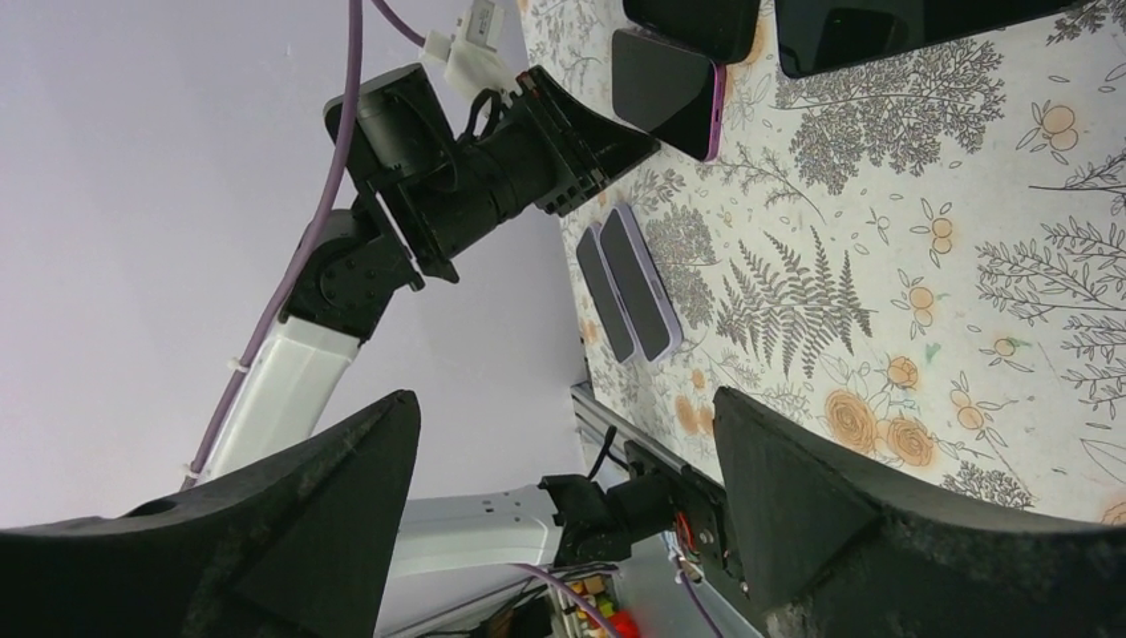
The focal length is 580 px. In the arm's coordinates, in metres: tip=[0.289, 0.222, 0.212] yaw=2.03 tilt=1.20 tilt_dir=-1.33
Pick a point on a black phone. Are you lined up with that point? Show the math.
Black phone: at (693, 27)
Spot straight below the gripper: (1090, 243)
Error right in the image ~ -0.265 m
Error up in the image ~ 0.026 m
Image right, in the arm's axes = (cos(yaw), sin(yaw)) = (cos(2.03), sin(2.03)) = (-0.443, 0.896)
Image up, in the arm's axes = (-sin(yaw), cos(yaw)) = (-0.896, -0.443)
Move = error right * image right + error up * image up = -0.265 * (-0.443, 0.896) + 0.026 * (-0.896, -0.443) = (0.094, -0.249) m
New position = tip + move = (0.289, 0.222) + (0.094, -0.249) = (0.383, -0.027) m
Distance to move = sqrt(0.094**2 + (-0.249)**2) = 0.266 m
Lined up (within 0.02 m)? 0.266 >= 0.02, so no
